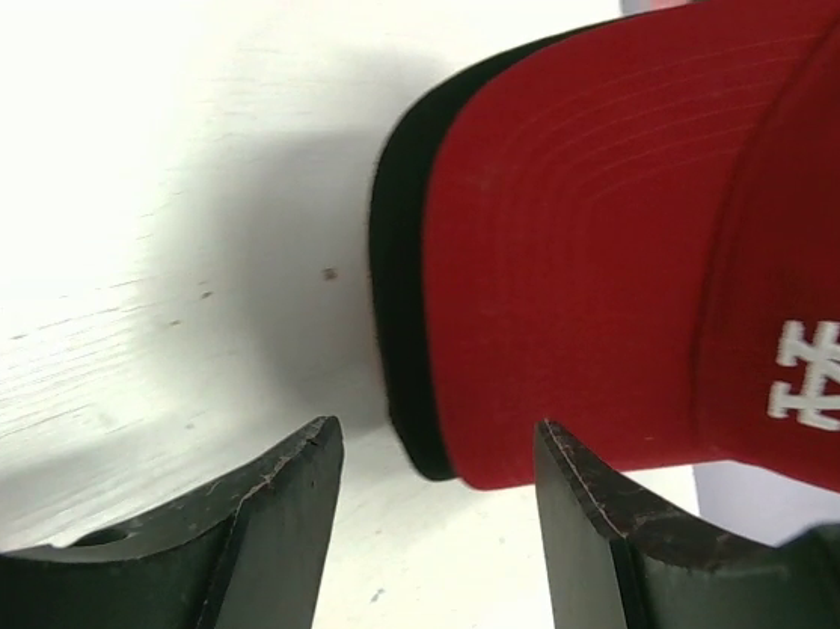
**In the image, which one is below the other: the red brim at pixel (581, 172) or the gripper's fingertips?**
the gripper's fingertips

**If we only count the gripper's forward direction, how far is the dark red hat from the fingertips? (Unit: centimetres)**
5.2

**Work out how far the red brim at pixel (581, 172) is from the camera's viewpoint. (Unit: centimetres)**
16.1

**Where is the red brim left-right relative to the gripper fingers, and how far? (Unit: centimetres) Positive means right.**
3.9

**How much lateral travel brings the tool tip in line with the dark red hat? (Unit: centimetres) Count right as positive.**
6.9

